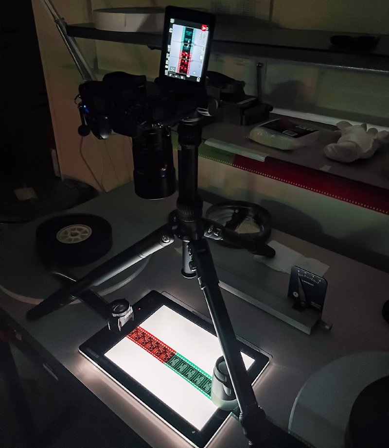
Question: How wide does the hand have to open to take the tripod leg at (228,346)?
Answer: ~2.6 cm

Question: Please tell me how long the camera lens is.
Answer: ~12.4 cm

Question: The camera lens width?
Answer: ~6.6 cm

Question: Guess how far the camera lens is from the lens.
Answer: ~92.3 cm

